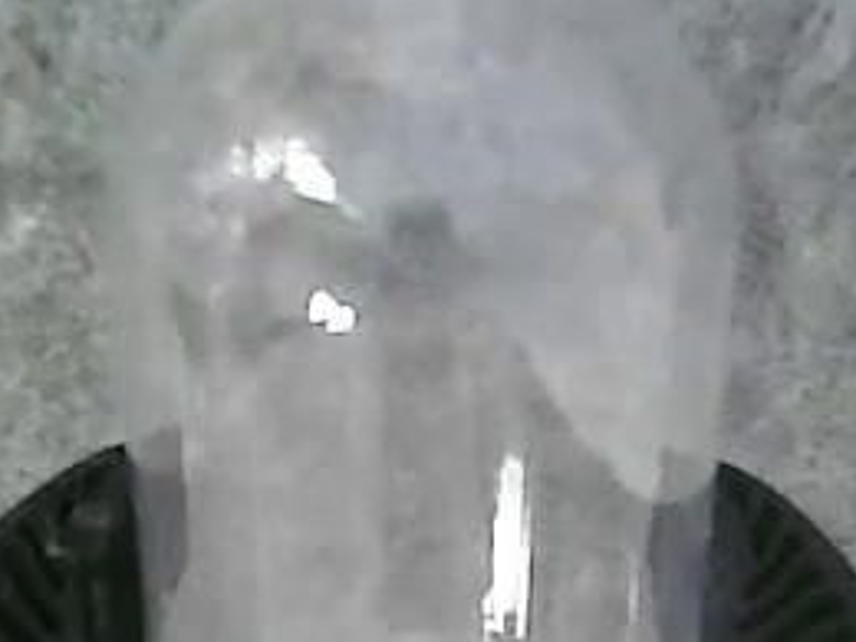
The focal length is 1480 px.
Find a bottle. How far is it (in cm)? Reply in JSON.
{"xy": [423, 176], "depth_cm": 12.2}
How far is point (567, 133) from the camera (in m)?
0.122
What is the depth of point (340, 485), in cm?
13.3
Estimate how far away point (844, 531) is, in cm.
14.9
